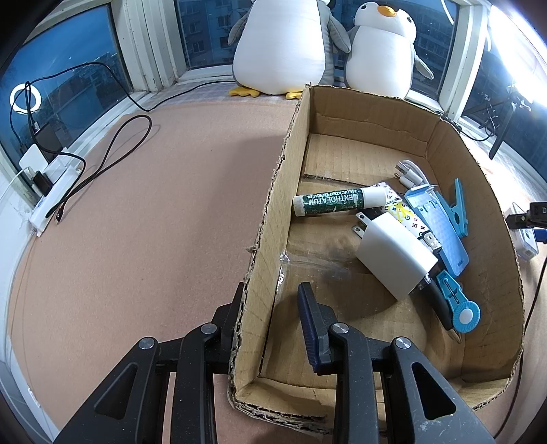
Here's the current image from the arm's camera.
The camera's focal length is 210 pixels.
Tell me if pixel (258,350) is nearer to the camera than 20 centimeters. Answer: yes
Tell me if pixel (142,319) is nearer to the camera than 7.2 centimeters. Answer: no
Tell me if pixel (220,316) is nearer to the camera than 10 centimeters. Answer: yes
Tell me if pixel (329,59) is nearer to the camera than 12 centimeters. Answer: no
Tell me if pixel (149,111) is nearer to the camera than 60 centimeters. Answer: yes
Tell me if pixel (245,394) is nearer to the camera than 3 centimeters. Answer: no
